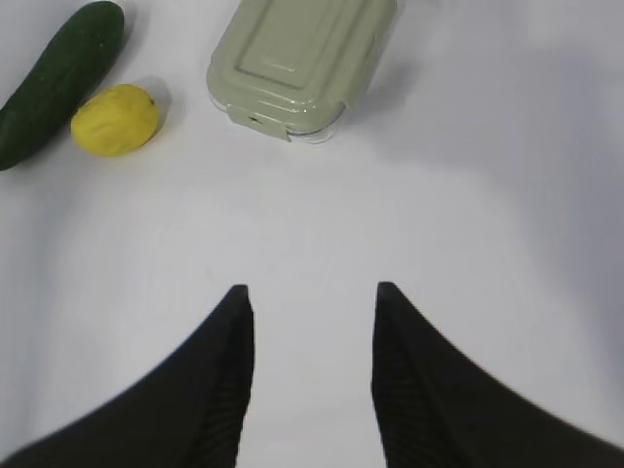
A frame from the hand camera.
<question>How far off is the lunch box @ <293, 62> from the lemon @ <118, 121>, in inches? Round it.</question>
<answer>6 in</answer>
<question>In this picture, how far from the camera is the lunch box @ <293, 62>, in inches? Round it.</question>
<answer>13 in</answer>
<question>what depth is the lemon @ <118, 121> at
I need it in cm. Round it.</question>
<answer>36 cm</answer>
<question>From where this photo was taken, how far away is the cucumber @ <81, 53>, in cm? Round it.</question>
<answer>39 cm</answer>
